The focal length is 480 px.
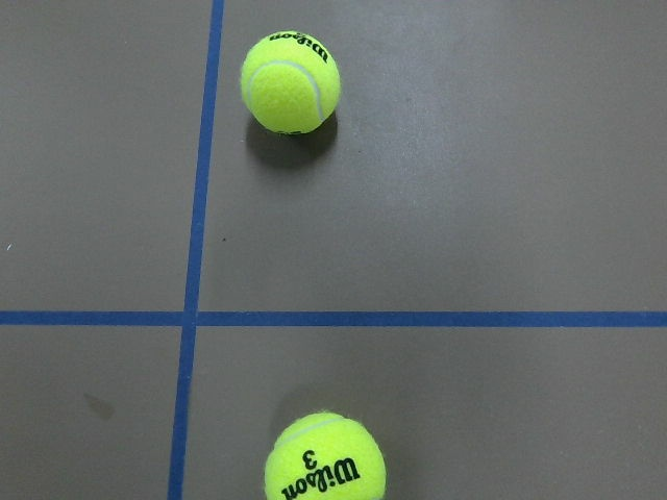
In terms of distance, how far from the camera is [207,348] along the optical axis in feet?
1.104

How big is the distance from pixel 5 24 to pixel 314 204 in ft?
1.046

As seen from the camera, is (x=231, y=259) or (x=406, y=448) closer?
(x=406, y=448)

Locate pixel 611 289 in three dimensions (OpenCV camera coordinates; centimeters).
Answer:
(18.8, 2.8, 32.5)

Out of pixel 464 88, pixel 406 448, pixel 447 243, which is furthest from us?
pixel 464 88

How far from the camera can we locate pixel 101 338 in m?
0.344

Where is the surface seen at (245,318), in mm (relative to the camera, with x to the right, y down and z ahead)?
(-62, 49, 339)

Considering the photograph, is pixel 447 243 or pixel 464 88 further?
pixel 464 88

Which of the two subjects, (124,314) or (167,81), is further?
(167,81)

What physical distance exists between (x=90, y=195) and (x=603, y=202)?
0.380 m

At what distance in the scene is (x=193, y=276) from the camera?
34.9 centimetres

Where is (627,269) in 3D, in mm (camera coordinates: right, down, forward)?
(201, 14, 327)

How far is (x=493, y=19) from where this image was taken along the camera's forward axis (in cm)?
37.8

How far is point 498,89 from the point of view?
0.364 meters

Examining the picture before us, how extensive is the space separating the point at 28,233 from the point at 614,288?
0.427 metres

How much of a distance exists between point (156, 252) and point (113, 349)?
7.5 cm

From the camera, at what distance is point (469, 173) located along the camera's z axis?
351mm

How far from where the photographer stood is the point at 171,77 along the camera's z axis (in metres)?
0.388

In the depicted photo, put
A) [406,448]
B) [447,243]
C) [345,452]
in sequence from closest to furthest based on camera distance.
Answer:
[345,452] < [406,448] < [447,243]

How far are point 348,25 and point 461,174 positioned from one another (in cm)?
15.3

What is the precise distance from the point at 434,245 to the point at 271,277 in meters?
0.118

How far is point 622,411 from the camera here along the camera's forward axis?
308 mm

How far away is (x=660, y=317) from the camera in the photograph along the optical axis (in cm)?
31.9
